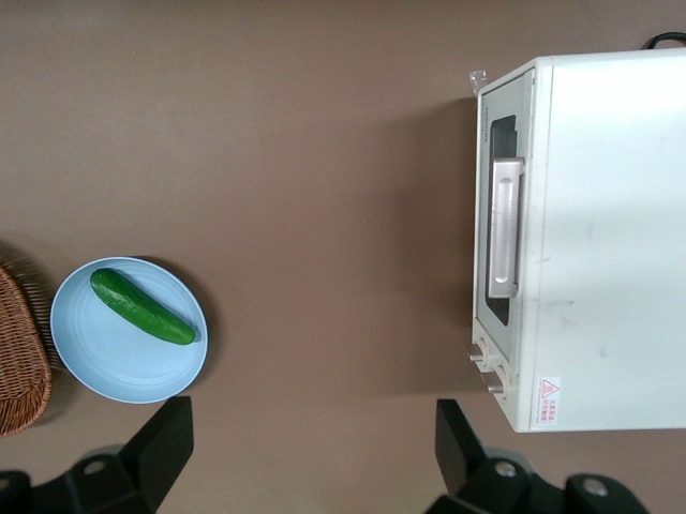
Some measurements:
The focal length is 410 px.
What is the lateral distance, with direction, from the gripper tips to the silver handle at (508,170)?
A. right: 6.1 inches
B. left: 6.1 inches
A
In the gripper's own coordinates, how far up or down is the silver handle at (508,170) from its approach axis?
A. up: 4.1 inches
B. down: 4.1 inches
A
Ignoring left-right and up-down, how far ahead of the fingers along the gripper's pointing direction is the silver handle at (508,170)?
A. 4.3 inches
B. 9.3 inches
B
